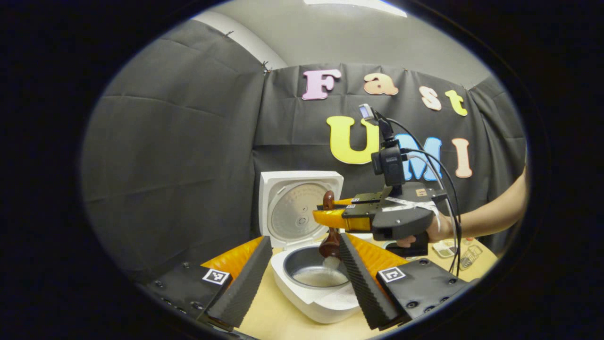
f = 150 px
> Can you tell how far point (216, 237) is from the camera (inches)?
about 27.2 in
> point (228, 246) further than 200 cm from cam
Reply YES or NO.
NO
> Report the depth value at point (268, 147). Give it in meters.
about 0.986 m
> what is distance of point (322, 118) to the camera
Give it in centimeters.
about 91.7 cm
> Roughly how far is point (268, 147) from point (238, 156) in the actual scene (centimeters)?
about 21.8 cm
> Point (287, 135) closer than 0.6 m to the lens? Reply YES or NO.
NO
